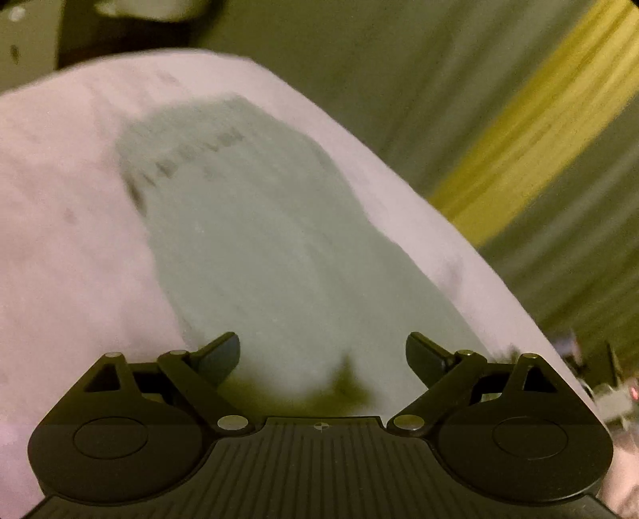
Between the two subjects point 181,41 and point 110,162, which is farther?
point 181,41

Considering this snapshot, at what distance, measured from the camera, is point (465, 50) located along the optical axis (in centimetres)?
70.2

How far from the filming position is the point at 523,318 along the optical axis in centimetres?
46.4

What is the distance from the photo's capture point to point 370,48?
843mm

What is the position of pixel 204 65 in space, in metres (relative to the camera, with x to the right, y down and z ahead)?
(-0.195, -0.330, 0.382)

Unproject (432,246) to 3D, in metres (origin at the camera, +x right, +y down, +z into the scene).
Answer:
(0.154, -0.028, 0.401)

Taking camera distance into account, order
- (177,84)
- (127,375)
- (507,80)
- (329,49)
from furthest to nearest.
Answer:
(329,49)
(507,80)
(177,84)
(127,375)

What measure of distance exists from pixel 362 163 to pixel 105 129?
1.116ft

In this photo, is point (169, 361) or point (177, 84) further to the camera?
point (177, 84)

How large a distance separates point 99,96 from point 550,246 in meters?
1.386

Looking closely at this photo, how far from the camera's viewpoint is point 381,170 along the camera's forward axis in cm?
43.6

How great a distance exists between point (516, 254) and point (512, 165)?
14.67 inches

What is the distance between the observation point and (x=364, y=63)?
0.892 meters

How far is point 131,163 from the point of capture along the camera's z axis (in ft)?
0.743

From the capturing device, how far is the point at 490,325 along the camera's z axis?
384 mm

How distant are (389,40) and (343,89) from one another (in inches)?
10.78

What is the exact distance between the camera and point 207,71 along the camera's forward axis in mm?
377

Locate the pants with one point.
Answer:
(248, 240)
